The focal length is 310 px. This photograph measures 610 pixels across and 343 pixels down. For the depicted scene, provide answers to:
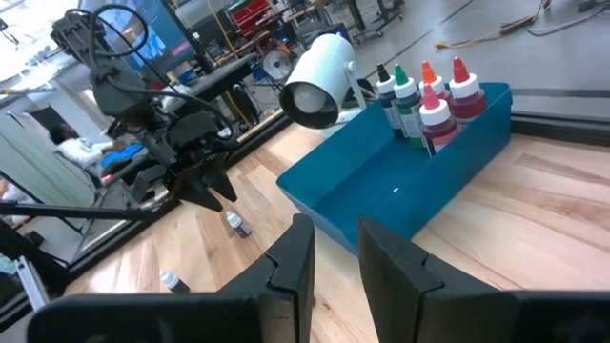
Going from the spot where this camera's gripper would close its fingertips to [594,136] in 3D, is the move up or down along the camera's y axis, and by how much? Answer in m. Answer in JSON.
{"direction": "up", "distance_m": 0.055}

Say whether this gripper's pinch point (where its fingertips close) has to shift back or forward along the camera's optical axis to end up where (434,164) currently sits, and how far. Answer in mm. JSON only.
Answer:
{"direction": "forward", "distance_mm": 196}

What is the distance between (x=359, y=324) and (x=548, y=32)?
298.9 centimetres

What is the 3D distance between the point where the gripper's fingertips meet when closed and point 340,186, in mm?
354

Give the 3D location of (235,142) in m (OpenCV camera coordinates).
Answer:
(-0.118, -0.053, 0.522)

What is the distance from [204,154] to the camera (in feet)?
1.538

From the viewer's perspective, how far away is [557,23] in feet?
7.765

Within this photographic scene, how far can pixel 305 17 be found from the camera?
170.28 inches

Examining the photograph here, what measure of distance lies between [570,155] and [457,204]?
117 mm

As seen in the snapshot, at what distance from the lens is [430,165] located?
302mm

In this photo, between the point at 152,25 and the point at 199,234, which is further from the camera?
the point at 152,25

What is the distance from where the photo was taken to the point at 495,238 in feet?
0.907

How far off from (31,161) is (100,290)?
172.53 inches

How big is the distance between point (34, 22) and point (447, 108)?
5163 millimetres

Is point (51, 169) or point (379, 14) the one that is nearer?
point (51, 169)

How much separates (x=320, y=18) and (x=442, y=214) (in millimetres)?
4644

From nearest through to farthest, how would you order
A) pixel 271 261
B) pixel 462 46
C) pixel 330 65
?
pixel 271 261, pixel 330 65, pixel 462 46

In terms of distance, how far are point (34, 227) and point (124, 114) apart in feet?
16.739

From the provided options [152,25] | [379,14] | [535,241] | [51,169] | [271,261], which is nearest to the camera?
[271,261]

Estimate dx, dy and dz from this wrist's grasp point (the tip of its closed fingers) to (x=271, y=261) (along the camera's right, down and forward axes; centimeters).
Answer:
(-1.9, 0.2, -3.8)

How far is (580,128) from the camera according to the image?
30.6 cm

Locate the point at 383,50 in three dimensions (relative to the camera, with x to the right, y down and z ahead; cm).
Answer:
(90.9, -144.4, 361.9)

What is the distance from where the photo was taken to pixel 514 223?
27.9 centimetres

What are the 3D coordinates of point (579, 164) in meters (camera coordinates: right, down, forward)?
(0.262, -0.009, 0.293)

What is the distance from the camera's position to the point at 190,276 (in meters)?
0.469

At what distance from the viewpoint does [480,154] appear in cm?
33.8
